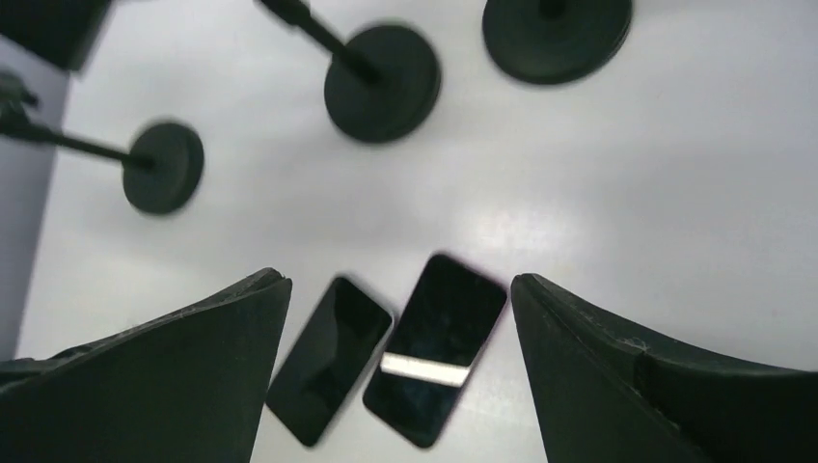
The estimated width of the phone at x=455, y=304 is 6.7 centimeters.
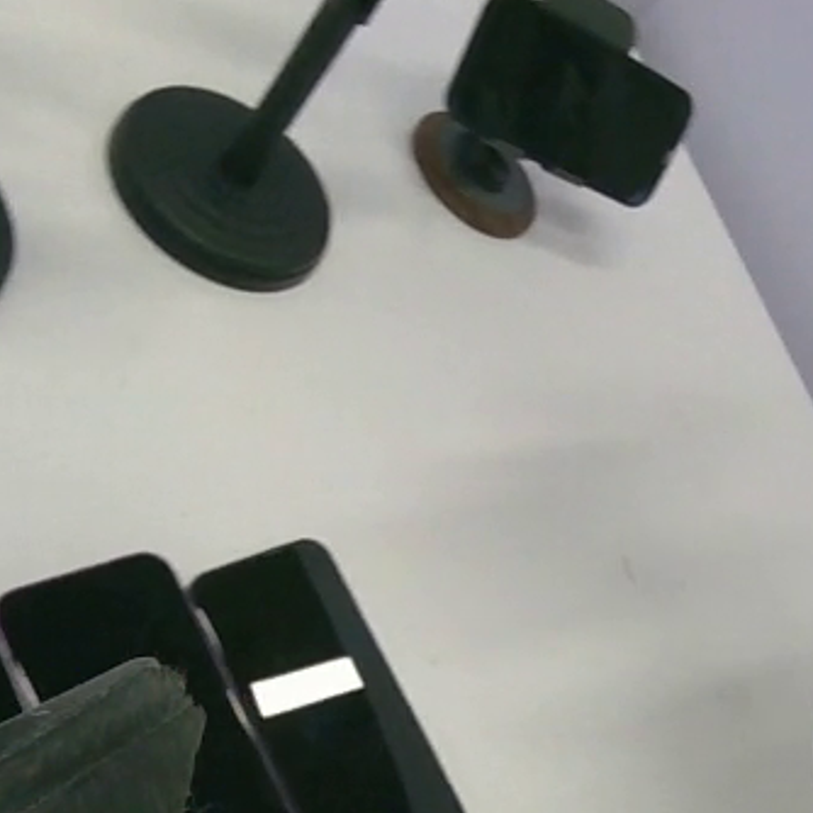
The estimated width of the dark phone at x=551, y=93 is 7.2 centimeters.
